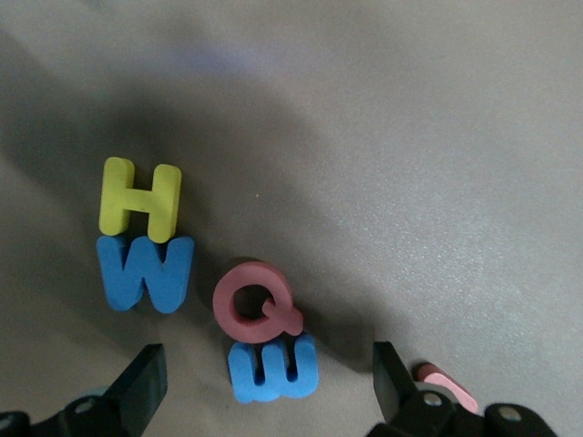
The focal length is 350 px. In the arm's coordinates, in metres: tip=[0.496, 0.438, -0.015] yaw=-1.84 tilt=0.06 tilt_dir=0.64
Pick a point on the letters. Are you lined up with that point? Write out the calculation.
Letters: pixel (169, 284)
Spot straight below the gripper: (270, 348)
Gap right in the picture ≈ -0.038 m
Gap up in the picture ≈ 0.036 m
Picture right, in the arm's axes = (cos(yaw), sin(yaw)) = (cos(-1.84), sin(-1.84)) = (-0.266, -0.964)
Picture up, in the arm's axes = (-sin(yaw), cos(yaw)) = (0.964, -0.266)
Move = gap right × picture right + gap up × picture up = -0.038 × (-0.266, -0.964) + 0.036 × (0.964, -0.266) = (0.045, 0.027) m
Target = tip + move = (0.496, 0.438) + (0.045, 0.027) = (0.541, 0.465) m
Distance to move = √(0.045² + 0.027²) = 0.052 m
Lined up (within 0.02 m)? 0.052 ≥ 0.02, so no
